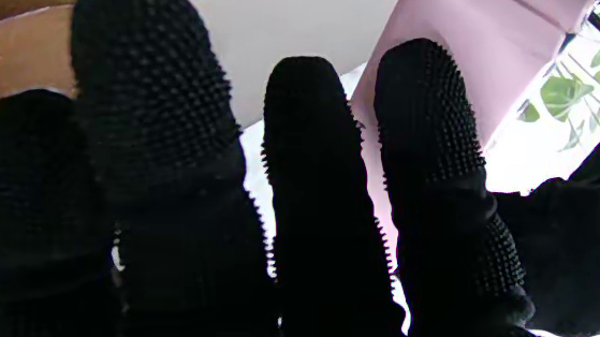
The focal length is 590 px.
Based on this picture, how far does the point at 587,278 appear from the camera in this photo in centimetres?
17.1

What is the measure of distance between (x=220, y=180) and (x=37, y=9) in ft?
0.562

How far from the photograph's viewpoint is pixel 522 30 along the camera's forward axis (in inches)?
4.48

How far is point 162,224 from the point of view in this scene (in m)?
0.081

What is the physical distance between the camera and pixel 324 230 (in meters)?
0.106

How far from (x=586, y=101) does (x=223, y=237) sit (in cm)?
87.5

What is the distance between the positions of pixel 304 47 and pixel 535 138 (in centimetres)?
42.2

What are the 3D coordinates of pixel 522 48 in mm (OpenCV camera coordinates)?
(44, -24, 114)

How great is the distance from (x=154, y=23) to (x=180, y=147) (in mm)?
16

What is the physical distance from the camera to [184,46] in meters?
0.075

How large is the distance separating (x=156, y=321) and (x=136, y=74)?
0.116 ft

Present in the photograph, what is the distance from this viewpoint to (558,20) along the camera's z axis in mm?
114

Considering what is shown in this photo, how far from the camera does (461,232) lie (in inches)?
4.31

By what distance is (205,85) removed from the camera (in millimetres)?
78

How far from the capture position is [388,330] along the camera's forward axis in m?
0.103

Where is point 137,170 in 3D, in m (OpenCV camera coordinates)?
(-0.020, 0.000, 0.076)

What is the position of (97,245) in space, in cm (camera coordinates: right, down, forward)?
(-3.1, 1.2, 9.4)
